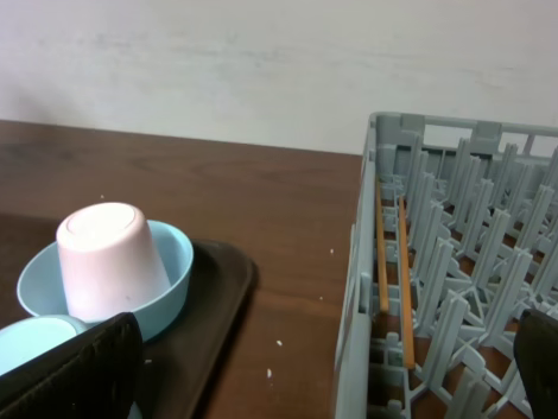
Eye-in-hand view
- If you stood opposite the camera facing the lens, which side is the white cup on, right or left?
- Right.
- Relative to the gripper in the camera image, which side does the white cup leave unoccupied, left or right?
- Right.
